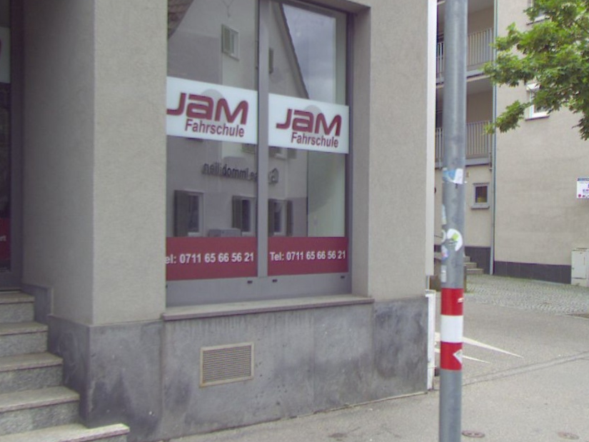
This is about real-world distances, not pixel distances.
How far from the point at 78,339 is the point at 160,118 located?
148 cm

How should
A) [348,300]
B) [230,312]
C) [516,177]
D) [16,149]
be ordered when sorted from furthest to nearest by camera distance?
[516,177]
[348,300]
[16,149]
[230,312]

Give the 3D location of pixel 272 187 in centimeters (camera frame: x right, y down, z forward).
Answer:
(-17, -25, 557)

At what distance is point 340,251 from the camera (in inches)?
240

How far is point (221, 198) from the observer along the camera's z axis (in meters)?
6.22

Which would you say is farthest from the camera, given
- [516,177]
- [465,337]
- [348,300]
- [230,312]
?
[516,177]

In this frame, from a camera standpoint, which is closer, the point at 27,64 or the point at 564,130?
the point at 27,64

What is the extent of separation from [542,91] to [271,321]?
29.2ft

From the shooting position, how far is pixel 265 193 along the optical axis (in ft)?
18.1

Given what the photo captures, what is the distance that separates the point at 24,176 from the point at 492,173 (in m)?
18.2

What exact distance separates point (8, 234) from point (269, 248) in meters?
1.97

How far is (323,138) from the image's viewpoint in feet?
19.7

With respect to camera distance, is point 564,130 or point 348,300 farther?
point 564,130

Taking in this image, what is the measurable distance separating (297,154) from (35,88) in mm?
2734

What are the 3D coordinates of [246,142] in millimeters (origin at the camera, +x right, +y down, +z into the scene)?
(-367, -581, 5471)

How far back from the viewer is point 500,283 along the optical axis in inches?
698

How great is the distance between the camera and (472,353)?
27.7ft

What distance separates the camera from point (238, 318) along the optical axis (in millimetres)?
5079

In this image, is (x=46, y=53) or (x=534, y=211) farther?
(x=534, y=211)

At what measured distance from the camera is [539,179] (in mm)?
20046

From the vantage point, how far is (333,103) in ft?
21.0

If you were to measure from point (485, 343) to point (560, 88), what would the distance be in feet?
17.7

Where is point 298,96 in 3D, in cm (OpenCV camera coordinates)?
(4, -121, 715)
